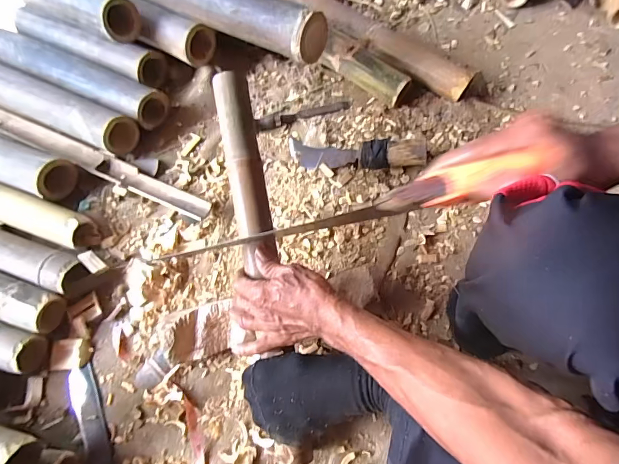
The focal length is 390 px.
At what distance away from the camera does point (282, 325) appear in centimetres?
46.1

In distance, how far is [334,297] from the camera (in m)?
0.427

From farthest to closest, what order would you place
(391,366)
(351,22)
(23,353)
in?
(351,22) > (23,353) > (391,366)

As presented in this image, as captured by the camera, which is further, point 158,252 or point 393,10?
point 393,10

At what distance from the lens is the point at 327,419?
18.49 inches

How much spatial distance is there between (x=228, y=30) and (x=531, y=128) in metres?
0.521

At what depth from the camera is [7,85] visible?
2.357 feet

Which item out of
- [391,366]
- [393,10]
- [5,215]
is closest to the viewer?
[391,366]

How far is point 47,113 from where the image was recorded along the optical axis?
0.700 metres

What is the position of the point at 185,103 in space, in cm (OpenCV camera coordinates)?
(-23.1, -24.1, 74.3)

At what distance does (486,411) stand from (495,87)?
62.3 centimetres

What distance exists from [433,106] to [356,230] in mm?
271

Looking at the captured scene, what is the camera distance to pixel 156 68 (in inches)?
31.39

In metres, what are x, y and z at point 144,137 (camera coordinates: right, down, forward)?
(-0.299, -0.171, 0.722)

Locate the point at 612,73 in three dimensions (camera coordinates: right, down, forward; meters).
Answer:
(0.539, -0.282, 0.684)

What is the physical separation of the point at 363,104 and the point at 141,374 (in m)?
0.571

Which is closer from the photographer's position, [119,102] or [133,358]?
[133,358]

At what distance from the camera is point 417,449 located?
0.351m

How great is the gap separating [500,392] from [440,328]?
0.890 ft

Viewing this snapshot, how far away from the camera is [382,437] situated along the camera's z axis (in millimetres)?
514

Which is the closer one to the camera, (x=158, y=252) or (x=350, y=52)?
(x=158, y=252)

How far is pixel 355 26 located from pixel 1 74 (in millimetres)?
655

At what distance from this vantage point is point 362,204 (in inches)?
25.28
